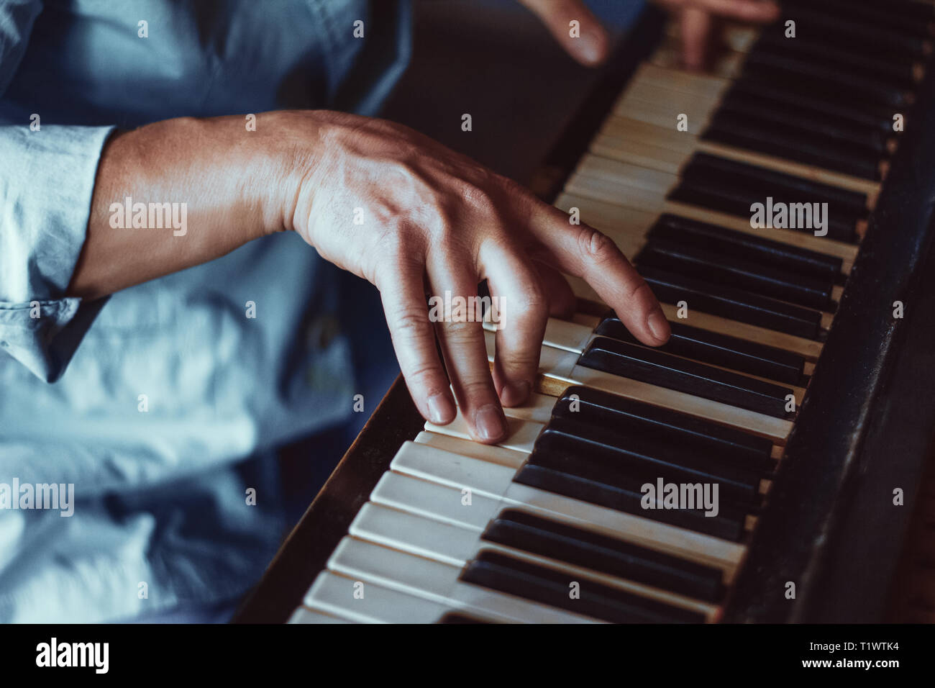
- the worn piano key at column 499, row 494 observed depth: 0.51 meters
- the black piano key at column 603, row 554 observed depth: 0.49 meters
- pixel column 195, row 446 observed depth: 0.68 meters
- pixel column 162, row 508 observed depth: 0.68 meters
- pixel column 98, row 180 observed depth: 0.56 meters
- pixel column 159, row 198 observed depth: 0.56 meters
